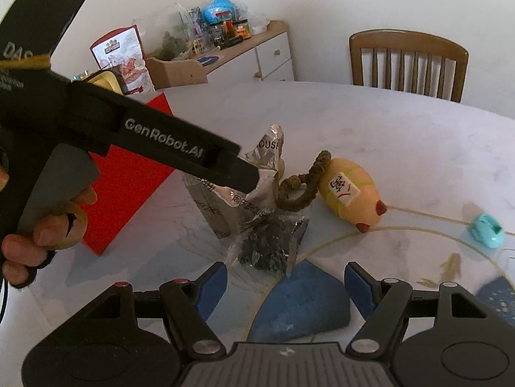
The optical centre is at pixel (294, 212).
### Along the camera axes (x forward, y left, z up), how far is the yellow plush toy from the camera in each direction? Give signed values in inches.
(8.9, -2.1, 0.5)

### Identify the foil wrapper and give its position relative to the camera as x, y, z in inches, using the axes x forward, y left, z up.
(8.7, 1.8, -0.3)

